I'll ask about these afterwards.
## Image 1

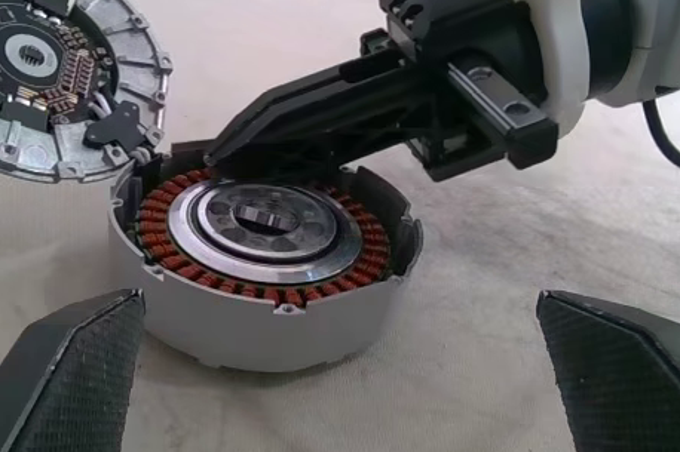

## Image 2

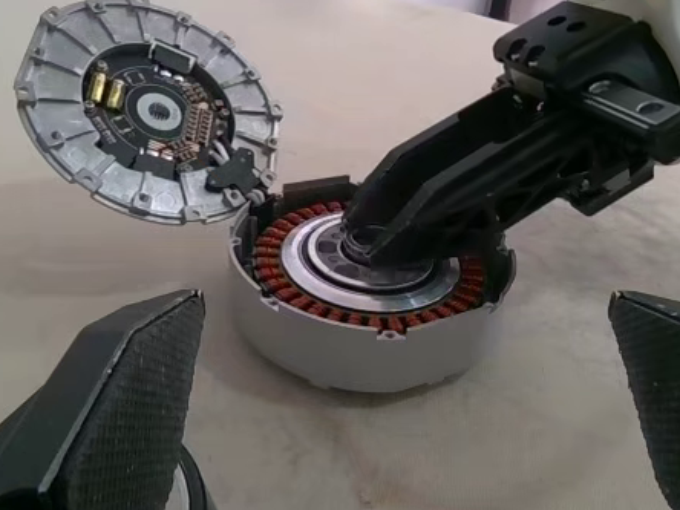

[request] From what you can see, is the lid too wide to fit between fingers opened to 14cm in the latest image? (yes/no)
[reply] No.
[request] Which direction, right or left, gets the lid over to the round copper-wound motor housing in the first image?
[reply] Right.
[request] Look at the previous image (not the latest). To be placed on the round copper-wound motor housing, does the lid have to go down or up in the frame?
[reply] Down.
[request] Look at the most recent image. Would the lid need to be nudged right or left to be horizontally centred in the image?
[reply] Right.
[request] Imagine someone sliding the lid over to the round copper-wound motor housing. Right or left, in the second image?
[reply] Right.
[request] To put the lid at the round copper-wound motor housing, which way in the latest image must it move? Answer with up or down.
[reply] Down.
